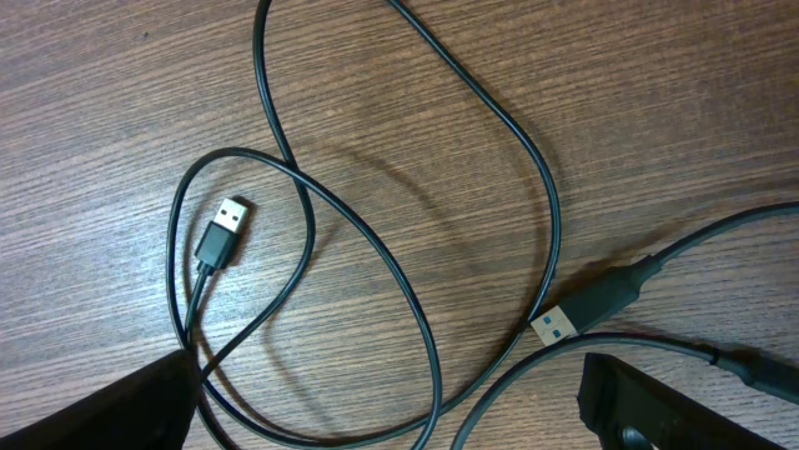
The USB plug @ (x=226, y=221) is how far from the camera in centimeters? Number only.
=> 17.9
Camera view: the USB plug @ (x=226, y=221) left or right of the gripper?
=> left
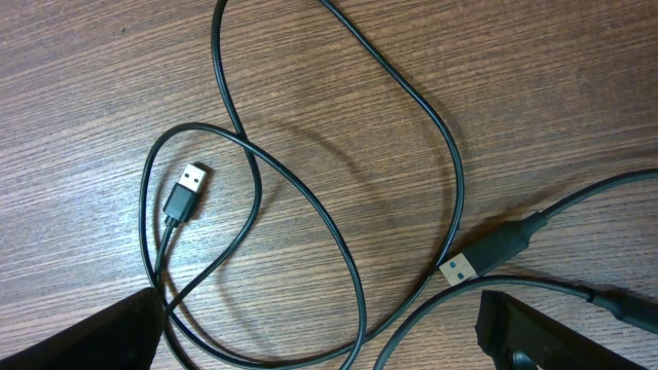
The small USB plug @ (x=185, y=192) is how far from the camera in centimeters? Number only.
=> 17.8
Camera view: the small USB plug @ (x=185, y=192) left or right of the gripper?
=> left
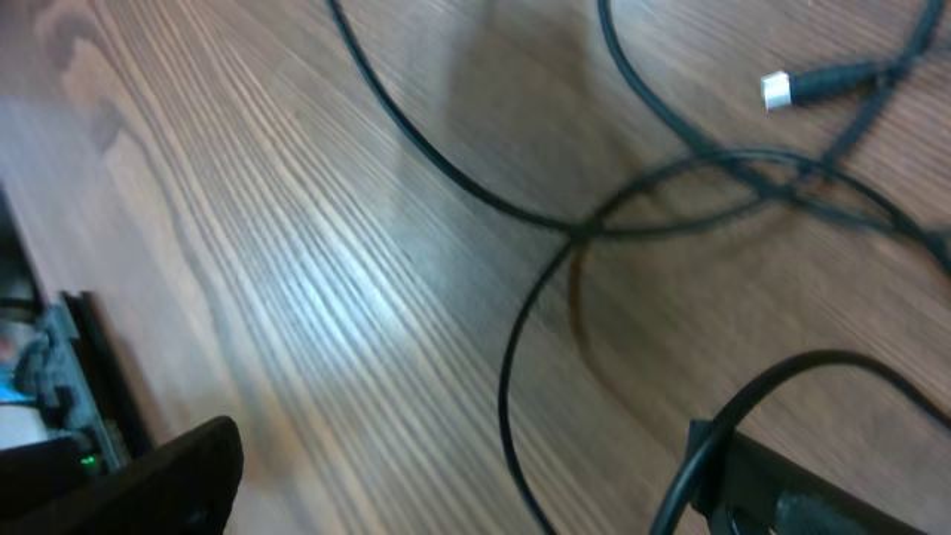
The whitish-silver plug @ (x=780, y=91) is how far from the camera in centimeters? Number only.
=> 15.7
Camera view: the whitish-silver plug @ (x=780, y=91) left or right of the gripper?
=> right
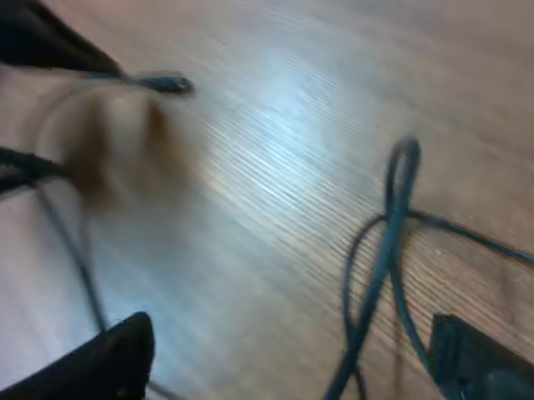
The small plug @ (x=162, y=81) is how far from the camera in centimeters? Number only.
=> 24.5
Camera view: the small plug @ (x=162, y=81) left or right of the gripper?
=> left
